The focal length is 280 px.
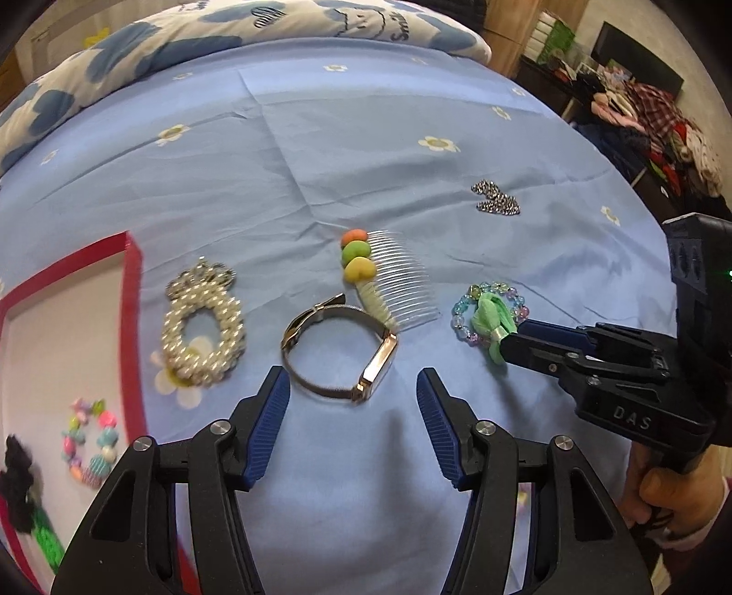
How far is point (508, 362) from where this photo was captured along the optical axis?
154mm

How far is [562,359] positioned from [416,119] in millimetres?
349

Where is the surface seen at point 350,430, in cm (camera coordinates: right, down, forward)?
(-0.2, 6.8, 14.0)

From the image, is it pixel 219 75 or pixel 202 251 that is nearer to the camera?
pixel 202 251

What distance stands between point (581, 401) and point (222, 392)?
0.19 meters

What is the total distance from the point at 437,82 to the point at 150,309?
0.64m

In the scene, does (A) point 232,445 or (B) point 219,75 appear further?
(B) point 219,75

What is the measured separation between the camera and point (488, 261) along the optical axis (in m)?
0.21

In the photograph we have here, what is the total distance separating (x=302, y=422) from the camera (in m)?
0.14

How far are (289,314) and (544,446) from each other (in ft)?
0.49

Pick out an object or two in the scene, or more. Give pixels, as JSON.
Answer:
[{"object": "rose-gold mesh-band watch", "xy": [341, 350]}]

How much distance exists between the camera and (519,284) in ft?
0.67

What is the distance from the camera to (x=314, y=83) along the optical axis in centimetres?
35.2

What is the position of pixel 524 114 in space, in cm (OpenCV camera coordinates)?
(40.6, -44.4, 46.8)

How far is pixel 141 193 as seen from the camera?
0.21 meters

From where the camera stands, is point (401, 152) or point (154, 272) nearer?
point (154, 272)

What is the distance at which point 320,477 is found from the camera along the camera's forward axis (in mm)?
125

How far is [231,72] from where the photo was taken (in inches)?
14.58
